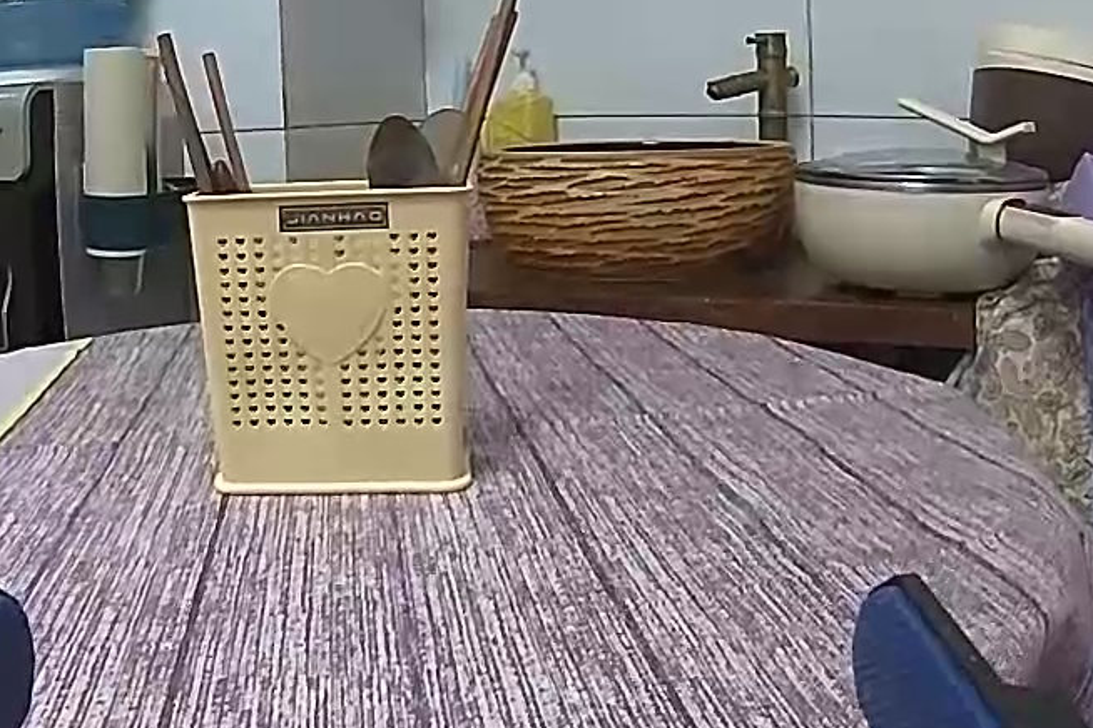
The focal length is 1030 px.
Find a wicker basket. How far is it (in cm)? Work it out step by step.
Position in the image: (574, 207)
Opposite edges: (635, 143), (637, 272)
Apparent span = sqrt((637 - 635)**2 + (272 - 143)**2) = 129 px
Actual span ~ 13.3 cm
Distance from the camera = focal length * actual span / apparent span = 1030 * 13.3 / 129 = 106.2 cm
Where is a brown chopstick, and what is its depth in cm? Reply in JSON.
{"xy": [211, 177], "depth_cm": 53.2}
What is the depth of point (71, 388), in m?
0.710
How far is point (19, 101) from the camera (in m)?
1.020
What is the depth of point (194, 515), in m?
0.478
